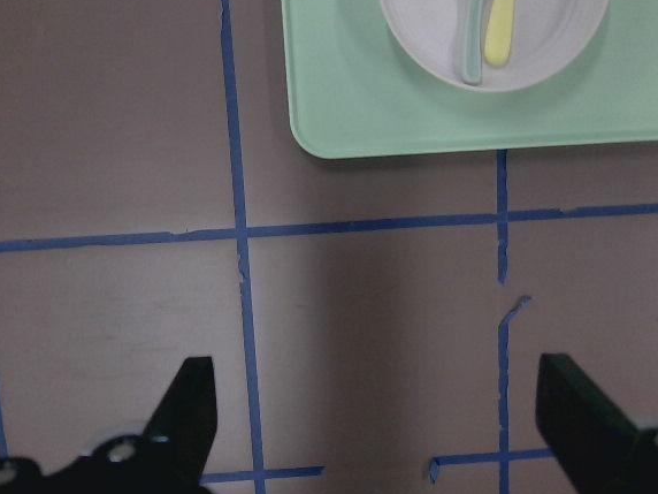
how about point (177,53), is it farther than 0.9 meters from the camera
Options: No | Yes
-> No
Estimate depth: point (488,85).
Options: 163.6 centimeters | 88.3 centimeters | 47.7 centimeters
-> 47.7 centimeters
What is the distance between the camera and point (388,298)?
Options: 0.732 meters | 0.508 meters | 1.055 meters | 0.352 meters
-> 0.508 meters
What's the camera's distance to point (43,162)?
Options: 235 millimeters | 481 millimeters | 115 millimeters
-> 481 millimeters
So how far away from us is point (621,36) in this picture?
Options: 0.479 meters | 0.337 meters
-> 0.479 meters
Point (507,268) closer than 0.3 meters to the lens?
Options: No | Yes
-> No
